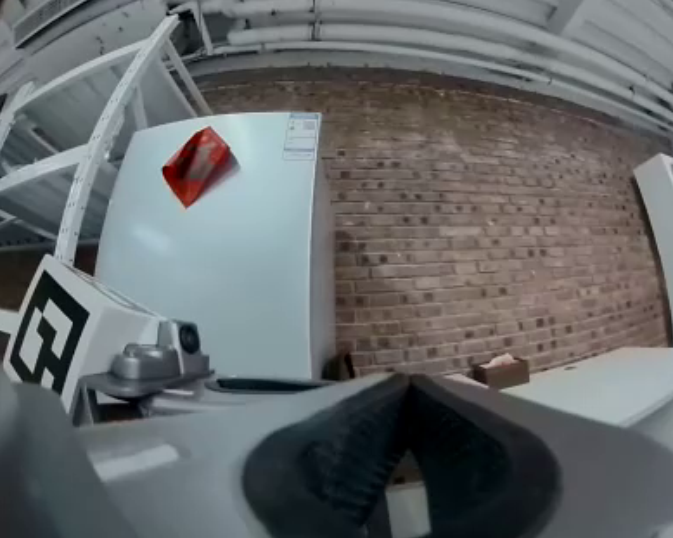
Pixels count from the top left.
Q1. Say the depth of the spot at pixel (640,142).
A1. approx. 1.141m

Q2. What's the distance between the spot at pixel (455,18) and the spot at pixel (640,142)?
A2. approx. 2.060m

Q3. At what distance from the camera does the spot at pixel (457,9) appear?
A3. approx. 0.909m

Q4. How far is the spot at pixel (248,97) to the spot at pixel (637,175)?
A4. approx. 2.686m

Q5. How far do you reckon the spot at pixel (566,324) is from the spot at pixel (457,9)?
A5. approx. 1.791m

Q6. The spot at pixel (455,18) vs the spot at pixel (248,97), which is nearer the lens?
A6. the spot at pixel (455,18)

Q7. Guess how far the spot at pixel (566,324) is from the lens.
A7. approx. 0.981m

Q8. i need the depth for the spot at pixel (637,175)
A8. approx. 1.008m

